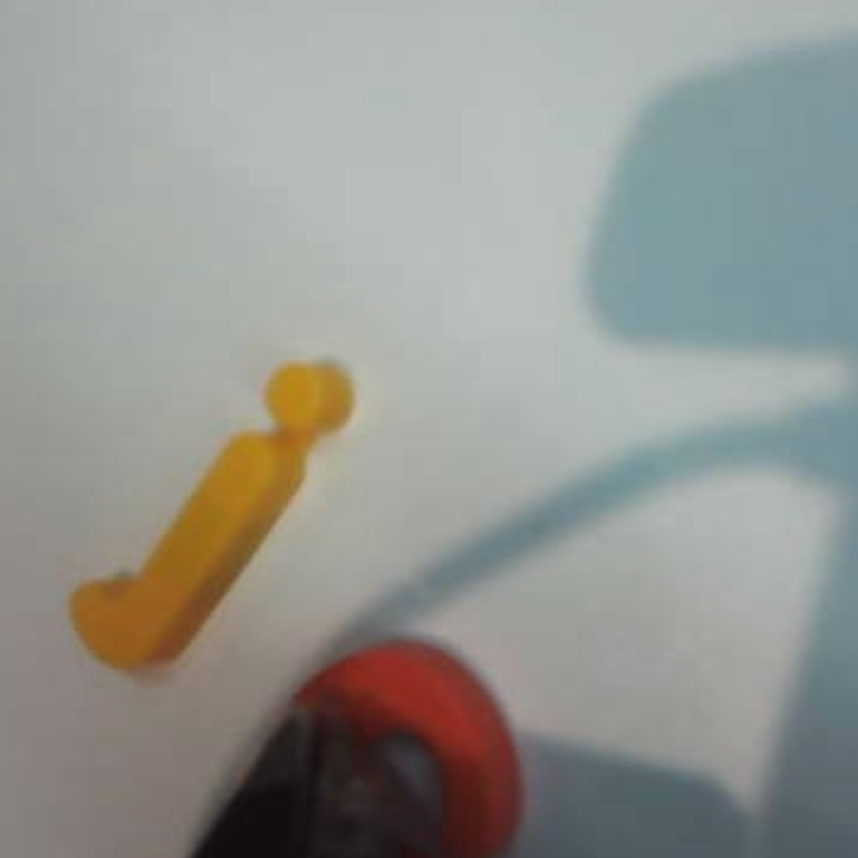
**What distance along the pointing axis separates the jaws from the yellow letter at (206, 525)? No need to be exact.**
2 centimeters

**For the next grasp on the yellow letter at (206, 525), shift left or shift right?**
Left

